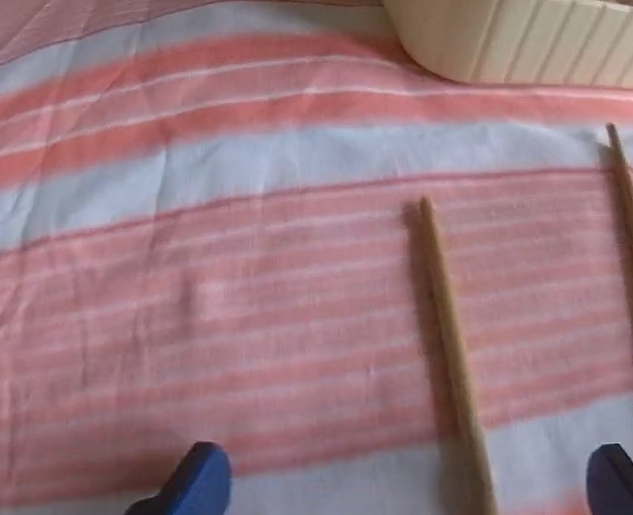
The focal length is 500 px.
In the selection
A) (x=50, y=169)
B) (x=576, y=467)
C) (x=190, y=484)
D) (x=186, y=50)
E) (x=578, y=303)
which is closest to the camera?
(x=190, y=484)

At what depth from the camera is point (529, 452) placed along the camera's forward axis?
0.398 feet

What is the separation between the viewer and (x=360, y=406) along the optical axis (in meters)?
0.128

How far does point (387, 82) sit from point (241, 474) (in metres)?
0.146

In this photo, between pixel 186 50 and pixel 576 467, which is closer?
pixel 576 467

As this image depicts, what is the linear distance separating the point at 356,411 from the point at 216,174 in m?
0.088

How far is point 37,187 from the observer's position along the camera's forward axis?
0.162 m

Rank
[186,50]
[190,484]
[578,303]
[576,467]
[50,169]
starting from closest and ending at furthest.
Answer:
[190,484], [576,467], [578,303], [50,169], [186,50]

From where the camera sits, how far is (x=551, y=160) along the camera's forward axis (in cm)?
17.0

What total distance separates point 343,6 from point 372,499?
0.198m

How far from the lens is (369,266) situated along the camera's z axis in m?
0.148

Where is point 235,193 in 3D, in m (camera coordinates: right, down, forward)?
(-0.026, -0.020, 0.159)

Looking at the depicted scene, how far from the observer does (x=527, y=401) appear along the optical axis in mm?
128

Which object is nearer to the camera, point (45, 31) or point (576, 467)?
point (576, 467)

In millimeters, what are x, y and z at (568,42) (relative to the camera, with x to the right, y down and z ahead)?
(94, -88, 168)

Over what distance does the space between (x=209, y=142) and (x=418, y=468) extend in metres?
0.123

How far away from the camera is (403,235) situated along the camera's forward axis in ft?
0.501

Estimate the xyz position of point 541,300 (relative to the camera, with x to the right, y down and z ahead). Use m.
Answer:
(0.068, 0.012, 0.143)

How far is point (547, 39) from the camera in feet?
0.547

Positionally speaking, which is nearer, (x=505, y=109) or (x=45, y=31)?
(x=505, y=109)

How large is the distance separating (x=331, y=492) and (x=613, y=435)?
8.4 centimetres

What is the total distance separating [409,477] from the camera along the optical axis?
119 mm
